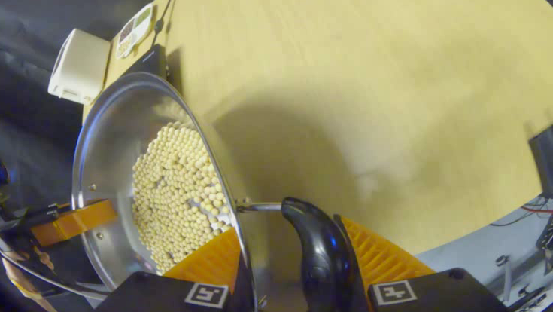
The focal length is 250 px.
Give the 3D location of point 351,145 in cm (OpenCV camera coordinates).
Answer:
(4.9, -0.7, 15.1)

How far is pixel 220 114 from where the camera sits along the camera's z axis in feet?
0.673

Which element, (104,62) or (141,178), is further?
(104,62)

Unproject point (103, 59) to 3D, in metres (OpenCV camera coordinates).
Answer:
(-0.379, -0.212, 0.377)

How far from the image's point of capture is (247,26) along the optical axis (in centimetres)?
20.4

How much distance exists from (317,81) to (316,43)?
3.9 cm

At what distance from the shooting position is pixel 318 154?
0.161 m

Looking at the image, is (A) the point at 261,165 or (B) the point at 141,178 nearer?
(A) the point at 261,165

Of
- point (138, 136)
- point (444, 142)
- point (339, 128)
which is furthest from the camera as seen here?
point (138, 136)

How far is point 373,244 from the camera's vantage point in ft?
0.340

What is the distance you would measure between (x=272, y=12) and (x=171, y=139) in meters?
0.171

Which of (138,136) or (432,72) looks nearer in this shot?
(432,72)

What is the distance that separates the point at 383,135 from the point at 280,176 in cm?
7.9

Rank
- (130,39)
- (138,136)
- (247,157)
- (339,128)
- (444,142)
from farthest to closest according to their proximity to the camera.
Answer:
(130,39) > (138,136) > (247,157) > (339,128) > (444,142)

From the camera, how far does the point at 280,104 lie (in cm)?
17.8

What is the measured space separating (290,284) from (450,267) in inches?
4.48

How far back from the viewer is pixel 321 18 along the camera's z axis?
0.169 meters

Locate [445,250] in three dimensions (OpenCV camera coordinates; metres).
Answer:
(0.105, 0.074, 0.116)

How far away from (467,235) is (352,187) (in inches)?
3.52

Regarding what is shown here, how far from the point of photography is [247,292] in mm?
80

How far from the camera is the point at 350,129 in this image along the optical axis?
15.2cm

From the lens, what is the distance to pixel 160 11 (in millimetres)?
299

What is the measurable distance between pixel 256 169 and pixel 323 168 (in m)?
0.052
